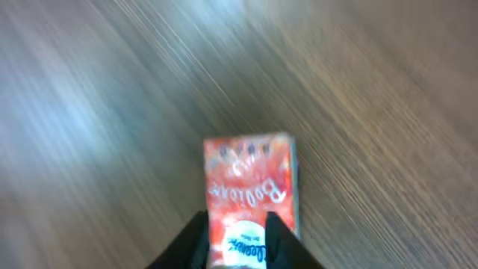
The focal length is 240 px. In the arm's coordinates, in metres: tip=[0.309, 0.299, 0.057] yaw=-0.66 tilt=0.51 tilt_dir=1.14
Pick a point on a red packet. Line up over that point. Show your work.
Red packet: at (251, 161)
Spot straight below the gripper: (244, 203)
Offset right in the image ~ 0.003 m
Offset up in the image ~ 0.022 m
Image right, in the arm's axes = (cos(yaw), sin(yaw)) = (cos(-0.66), sin(-0.66)) = (0.790, -0.613)
Image up, in the arm's axes = (-sin(yaw), cos(yaw)) = (0.613, 0.790)
Move = offset right * image right + offset up * image up = 0.003 * (0.790, -0.613) + 0.022 * (0.613, 0.790) = (0.016, 0.016) m
Target = tip + move = (0.309, 0.299) + (0.016, 0.016) = (0.325, 0.315) m
Length of the move = sqrt(0.016**2 + 0.016**2) = 0.023 m
Lined up already (within 0.02 m)? 0.023 >= 0.02, so no
